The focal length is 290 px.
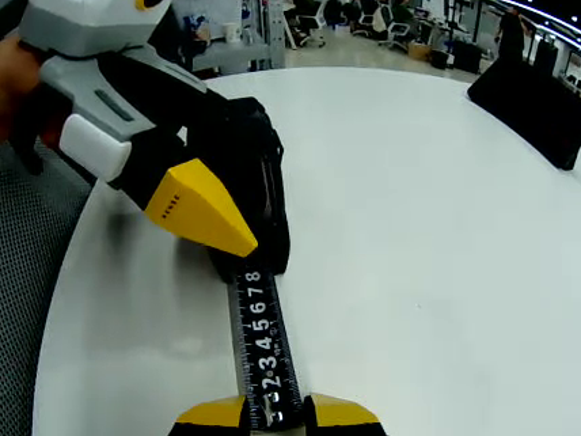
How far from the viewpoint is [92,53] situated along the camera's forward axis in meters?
0.111

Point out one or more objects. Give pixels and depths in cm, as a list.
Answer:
- case (257,179): 13.6 cm

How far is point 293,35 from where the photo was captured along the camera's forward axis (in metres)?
3.656

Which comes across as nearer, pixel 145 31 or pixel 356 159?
pixel 145 31

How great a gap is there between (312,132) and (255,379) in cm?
24.3

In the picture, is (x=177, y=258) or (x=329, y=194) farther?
(x=329, y=194)

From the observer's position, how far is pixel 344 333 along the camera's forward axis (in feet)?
0.456

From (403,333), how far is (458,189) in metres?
0.156

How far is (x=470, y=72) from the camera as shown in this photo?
359.1cm

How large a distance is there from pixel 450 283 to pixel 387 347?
0.064 metres

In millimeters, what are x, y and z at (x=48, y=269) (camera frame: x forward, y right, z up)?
(179, -206, -35)

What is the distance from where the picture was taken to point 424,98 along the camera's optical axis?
1.293ft

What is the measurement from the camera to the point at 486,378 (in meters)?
0.114

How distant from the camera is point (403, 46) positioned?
148.49 inches

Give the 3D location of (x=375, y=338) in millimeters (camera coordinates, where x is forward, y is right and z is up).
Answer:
(137, 45, -61)

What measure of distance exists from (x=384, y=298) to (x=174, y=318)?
0.394 feet

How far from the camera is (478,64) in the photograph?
3467 millimetres

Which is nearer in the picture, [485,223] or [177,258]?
[177,258]
